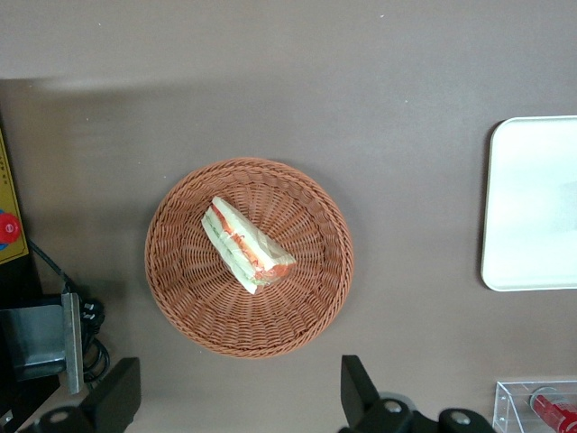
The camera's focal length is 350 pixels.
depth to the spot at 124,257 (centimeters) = 54
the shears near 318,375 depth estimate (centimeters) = not in the image
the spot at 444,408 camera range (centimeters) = 59
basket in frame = 1
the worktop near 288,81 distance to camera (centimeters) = 50
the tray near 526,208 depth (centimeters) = 53
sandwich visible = 1
